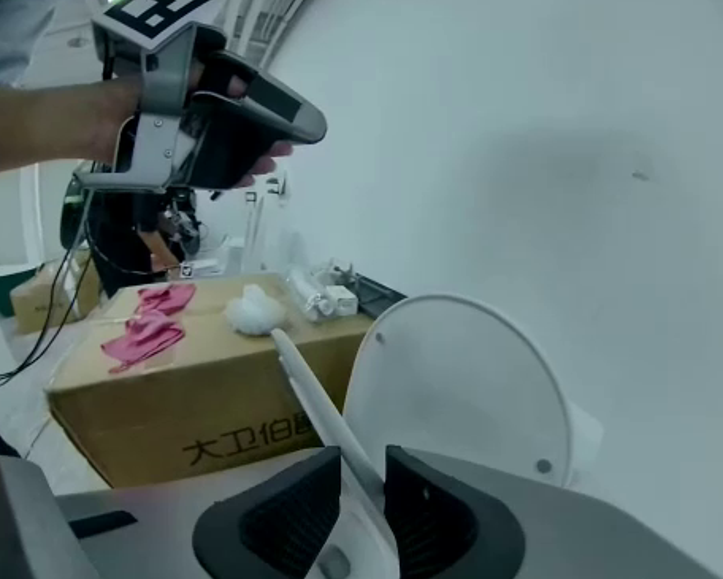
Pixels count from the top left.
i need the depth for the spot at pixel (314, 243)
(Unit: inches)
44 inches

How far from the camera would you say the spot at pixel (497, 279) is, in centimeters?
42 centimeters

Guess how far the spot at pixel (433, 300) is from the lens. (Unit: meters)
0.29 meters

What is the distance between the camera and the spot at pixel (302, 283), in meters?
0.74 meters

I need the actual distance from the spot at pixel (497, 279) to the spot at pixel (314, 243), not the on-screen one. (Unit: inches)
34 inches

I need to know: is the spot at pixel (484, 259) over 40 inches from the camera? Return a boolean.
false

